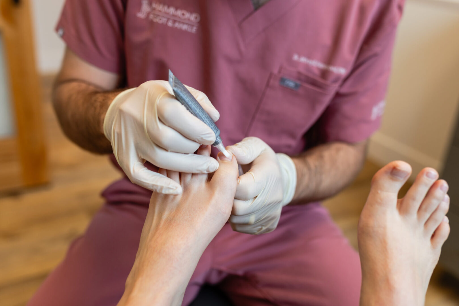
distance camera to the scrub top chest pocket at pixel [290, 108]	36.4 inches.
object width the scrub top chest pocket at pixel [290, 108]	5.0 inches.
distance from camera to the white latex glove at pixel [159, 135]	28.2 inches.
